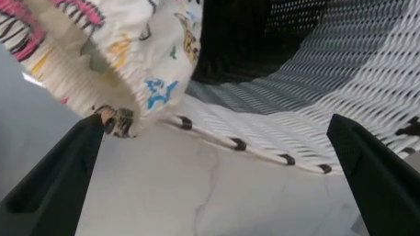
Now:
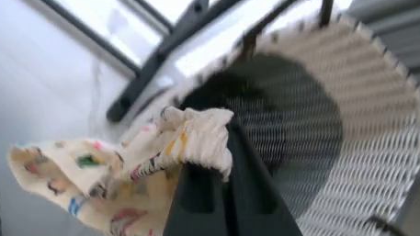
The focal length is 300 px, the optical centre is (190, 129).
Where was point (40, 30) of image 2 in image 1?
out of view
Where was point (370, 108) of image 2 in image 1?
out of view
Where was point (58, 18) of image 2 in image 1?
out of view
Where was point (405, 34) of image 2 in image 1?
out of view
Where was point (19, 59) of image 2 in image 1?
out of view
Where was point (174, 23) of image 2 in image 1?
out of view
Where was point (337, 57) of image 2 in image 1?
out of view
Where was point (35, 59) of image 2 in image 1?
out of view
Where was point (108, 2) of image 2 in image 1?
out of view
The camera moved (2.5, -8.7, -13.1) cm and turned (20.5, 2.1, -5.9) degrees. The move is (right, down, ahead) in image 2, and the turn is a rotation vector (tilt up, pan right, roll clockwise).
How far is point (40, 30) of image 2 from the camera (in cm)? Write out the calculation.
In image 1: out of view, so can't triangulate
Depth ≈ 73.3 cm
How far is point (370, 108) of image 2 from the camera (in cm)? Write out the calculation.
In image 1: out of view, so can't triangulate
Depth ≈ 58.6 cm
